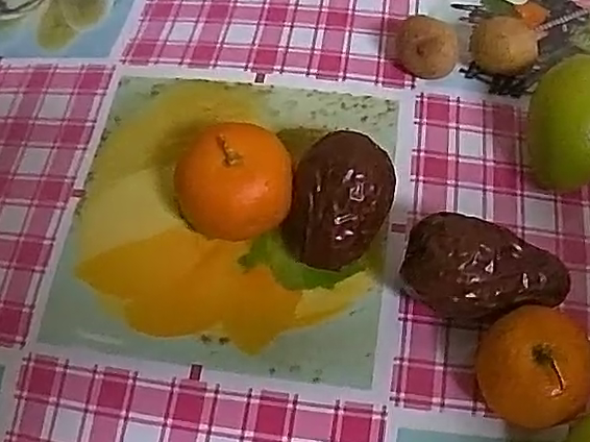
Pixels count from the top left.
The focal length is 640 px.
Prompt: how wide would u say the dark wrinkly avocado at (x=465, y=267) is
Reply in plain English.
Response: The dark wrinkly avocado at (x=465, y=267) is approximately 3.1 cm in width.

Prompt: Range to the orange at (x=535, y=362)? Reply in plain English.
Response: The orange at (x=535, y=362) sits 17.0 cm from the camera.

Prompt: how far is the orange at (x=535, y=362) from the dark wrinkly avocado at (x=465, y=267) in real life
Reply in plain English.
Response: The real-world distance between the dark wrinkly avocado at (x=465, y=267) and the orange at (x=535, y=362) is approximately 3.4 cm.

